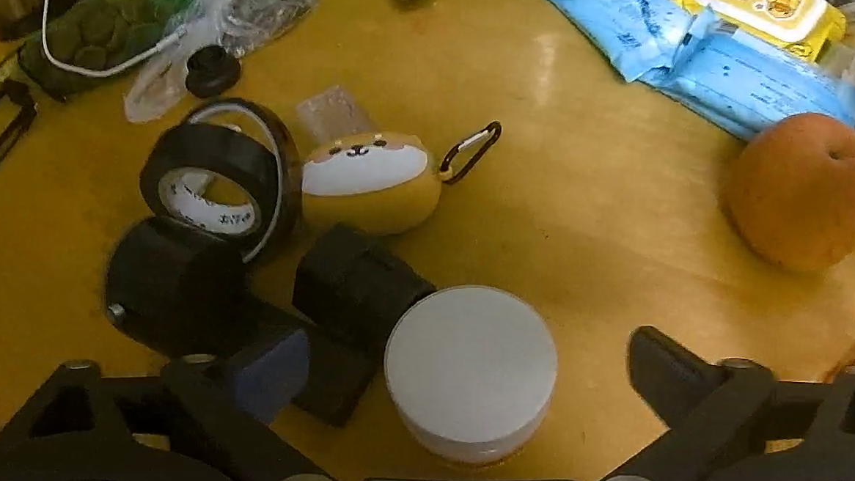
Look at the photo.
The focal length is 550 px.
Input: A hand sweeping in sideways from the right side of the frame would come level with which one first, the orange round fruit @ <800, 191> or the white lid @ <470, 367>?
Output: the orange round fruit
Input: Poking the white lid so it drifts toward the orange round fruit @ <800, 191>: right or left side, as the camera sees it?
Output: left
Input: Cutting away the image from the top down, is the orange round fruit @ <800, 191> gone before the white lid?
Output: yes
